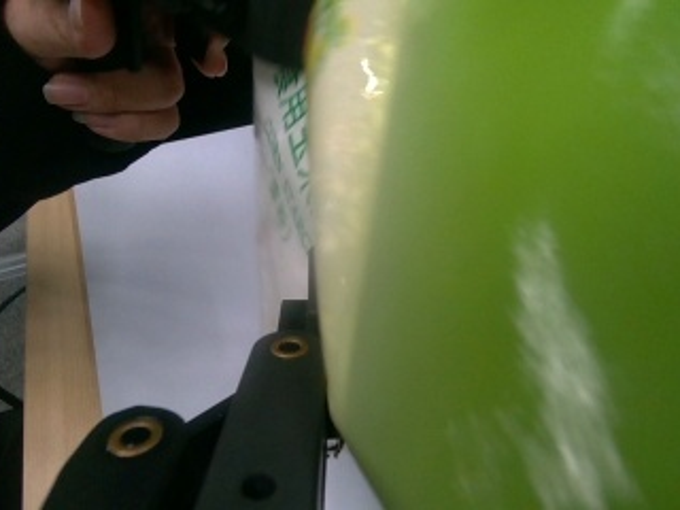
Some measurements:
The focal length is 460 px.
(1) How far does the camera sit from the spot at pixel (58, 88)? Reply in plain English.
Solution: Roughly 19.4 centimeters.
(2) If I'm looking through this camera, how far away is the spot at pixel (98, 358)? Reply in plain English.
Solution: I'd estimate 33.1 centimeters.
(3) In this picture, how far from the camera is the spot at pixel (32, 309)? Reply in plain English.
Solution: It's about 36.4 centimeters away.
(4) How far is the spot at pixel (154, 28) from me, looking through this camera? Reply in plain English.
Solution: Its depth is about 19.6 centimeters.
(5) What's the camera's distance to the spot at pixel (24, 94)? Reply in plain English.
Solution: Around 21.7 centimeters.
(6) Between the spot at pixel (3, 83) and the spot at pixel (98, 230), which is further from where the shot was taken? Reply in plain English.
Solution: The spot at pixel (98, 230) is deeper.
